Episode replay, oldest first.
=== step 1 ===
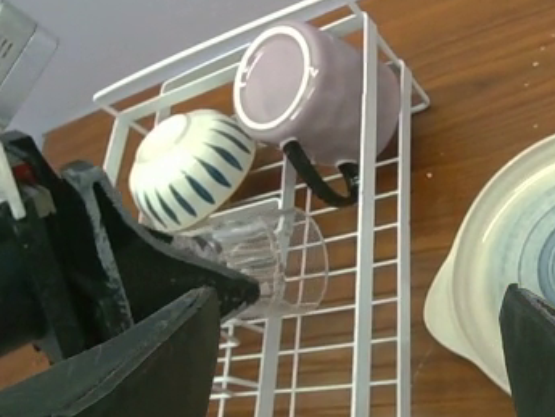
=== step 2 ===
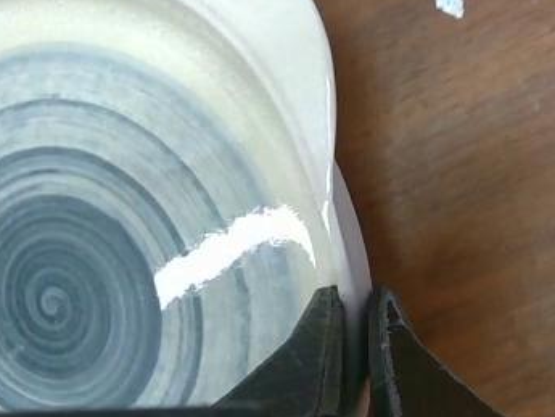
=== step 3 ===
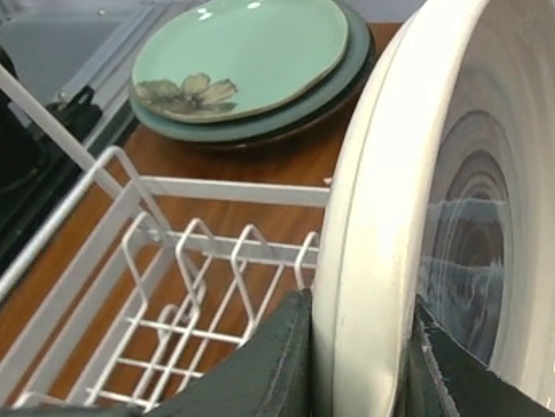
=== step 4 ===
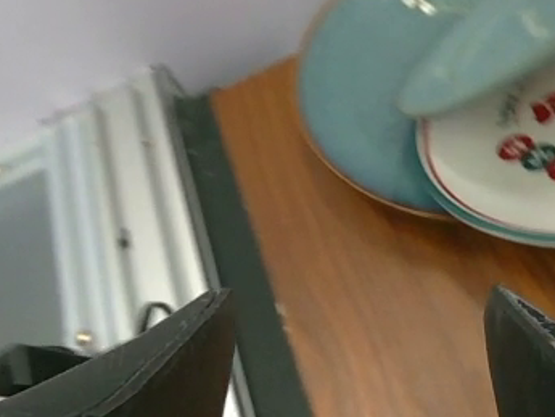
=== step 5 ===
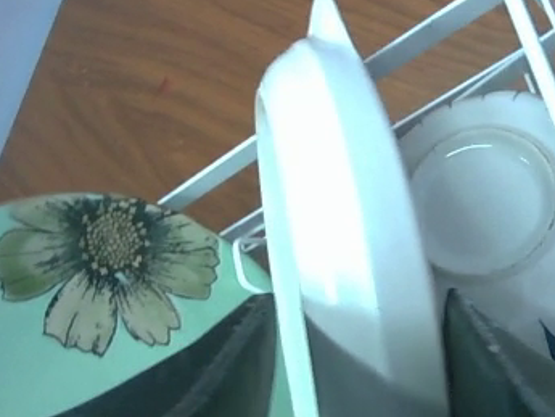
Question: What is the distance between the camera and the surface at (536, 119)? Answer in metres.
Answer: ~0.210 m

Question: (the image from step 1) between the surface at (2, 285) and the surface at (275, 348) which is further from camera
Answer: the surface at (275, 348)

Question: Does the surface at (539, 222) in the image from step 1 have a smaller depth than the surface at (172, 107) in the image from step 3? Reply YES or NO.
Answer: YES

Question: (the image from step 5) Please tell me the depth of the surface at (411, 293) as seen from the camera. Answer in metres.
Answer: ~0.128 m

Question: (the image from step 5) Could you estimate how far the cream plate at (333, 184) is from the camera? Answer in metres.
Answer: ~0.135 m

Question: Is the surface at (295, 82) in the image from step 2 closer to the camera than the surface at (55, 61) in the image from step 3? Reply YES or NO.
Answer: YES

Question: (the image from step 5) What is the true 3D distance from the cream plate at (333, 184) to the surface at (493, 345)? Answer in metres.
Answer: ~0.050 m

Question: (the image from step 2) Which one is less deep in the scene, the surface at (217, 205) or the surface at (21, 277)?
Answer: the surface at (217, 205)

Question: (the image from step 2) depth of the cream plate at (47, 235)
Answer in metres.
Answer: ~0.189 m

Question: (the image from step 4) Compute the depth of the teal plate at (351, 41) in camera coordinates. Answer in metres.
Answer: ~0.388 m

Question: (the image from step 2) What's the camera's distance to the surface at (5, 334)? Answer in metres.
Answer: ~0.197 m

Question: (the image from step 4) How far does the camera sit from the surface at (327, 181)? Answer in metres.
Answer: ~0.378 m

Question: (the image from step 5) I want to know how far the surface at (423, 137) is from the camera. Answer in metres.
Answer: ~0.228 m

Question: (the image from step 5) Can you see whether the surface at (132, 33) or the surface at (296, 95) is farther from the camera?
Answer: the surface at (132, 33)

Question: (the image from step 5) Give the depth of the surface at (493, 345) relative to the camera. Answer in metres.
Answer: ~0.101 m

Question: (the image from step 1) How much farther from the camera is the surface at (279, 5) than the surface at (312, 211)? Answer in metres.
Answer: ~0.127 m

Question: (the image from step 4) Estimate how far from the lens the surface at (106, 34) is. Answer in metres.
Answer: ~0.440 m

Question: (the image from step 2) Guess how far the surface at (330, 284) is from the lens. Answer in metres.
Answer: ~0.148 m

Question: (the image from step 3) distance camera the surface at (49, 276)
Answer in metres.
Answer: ~0.523 m

